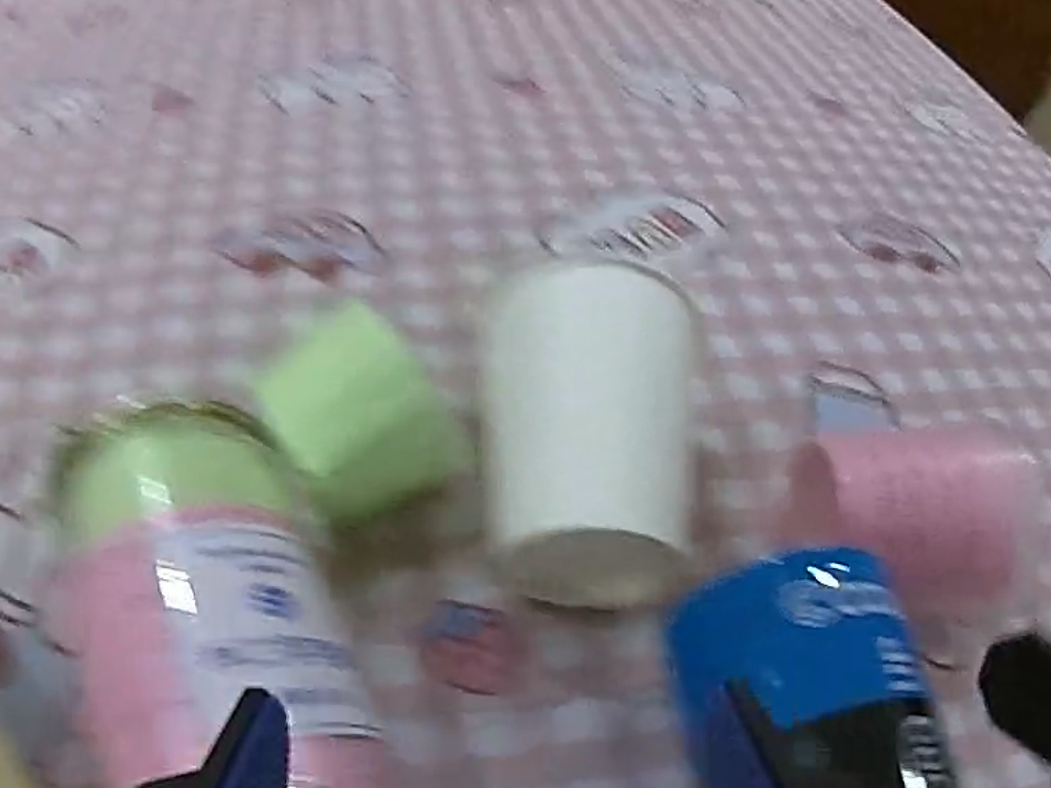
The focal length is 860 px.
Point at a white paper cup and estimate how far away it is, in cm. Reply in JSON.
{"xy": [588, 343], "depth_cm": 23.6}
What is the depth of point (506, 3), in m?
0.538
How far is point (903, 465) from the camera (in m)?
0.228
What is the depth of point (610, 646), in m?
0.249
